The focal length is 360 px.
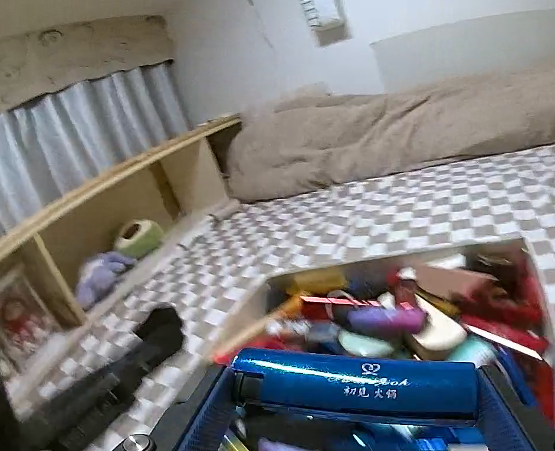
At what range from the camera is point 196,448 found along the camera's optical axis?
7.5 centimetres

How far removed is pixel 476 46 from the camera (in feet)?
3.263

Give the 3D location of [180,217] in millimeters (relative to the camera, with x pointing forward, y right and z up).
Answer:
(1403, -385, 36)

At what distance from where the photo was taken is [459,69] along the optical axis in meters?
1.055

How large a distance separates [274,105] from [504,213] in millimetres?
923

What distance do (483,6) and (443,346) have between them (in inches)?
48.63

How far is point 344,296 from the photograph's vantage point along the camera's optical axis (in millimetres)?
356

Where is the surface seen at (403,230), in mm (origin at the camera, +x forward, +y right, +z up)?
(643, 231, -7)

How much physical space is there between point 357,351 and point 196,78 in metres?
1.556

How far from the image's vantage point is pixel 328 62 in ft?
4.150

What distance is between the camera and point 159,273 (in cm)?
93.7

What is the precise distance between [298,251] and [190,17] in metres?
1.276

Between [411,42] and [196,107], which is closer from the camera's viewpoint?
[411,42]

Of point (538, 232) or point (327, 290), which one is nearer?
point (327, 290)

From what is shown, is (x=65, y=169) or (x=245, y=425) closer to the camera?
(x=245, y=425)

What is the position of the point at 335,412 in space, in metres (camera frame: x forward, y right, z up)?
(0.093, 0.015, -0.053)

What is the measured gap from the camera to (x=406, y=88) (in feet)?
3.858

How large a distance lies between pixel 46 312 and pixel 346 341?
823mm

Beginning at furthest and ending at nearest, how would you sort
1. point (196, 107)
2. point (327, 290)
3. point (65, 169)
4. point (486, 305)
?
point (196, 107), point (65, 169), point (327, 290), point (486, 305)

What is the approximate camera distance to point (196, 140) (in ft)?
3.971

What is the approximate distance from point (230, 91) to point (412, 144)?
0.866 meters

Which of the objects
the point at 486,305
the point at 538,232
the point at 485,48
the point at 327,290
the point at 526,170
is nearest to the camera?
the point at 486,305

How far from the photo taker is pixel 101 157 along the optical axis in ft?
3.954
